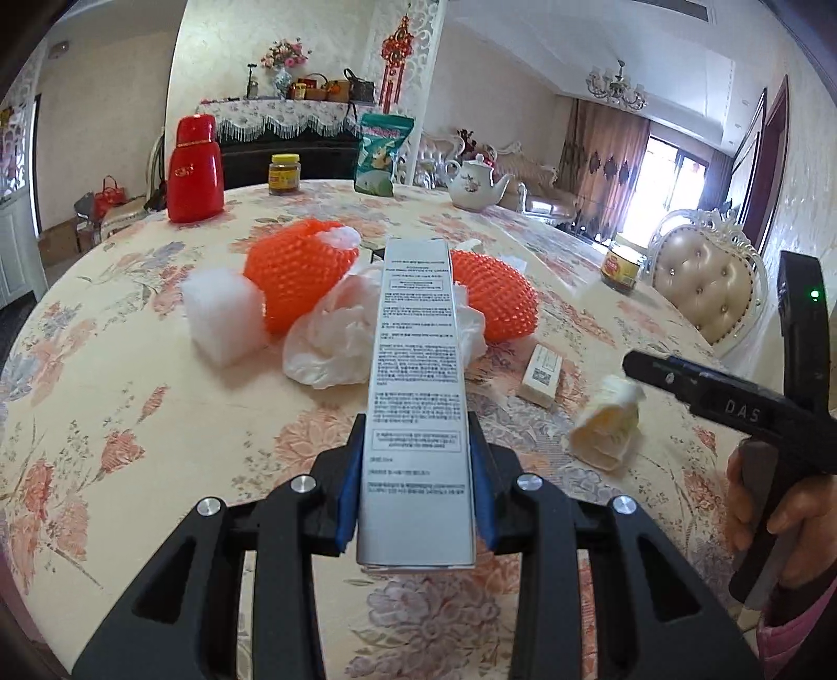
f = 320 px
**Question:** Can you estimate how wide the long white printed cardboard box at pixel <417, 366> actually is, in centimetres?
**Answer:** Something like 3.3 centimetres.

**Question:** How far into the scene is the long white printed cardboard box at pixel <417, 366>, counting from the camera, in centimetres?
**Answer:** I'd estimate 11.5 centimetres.

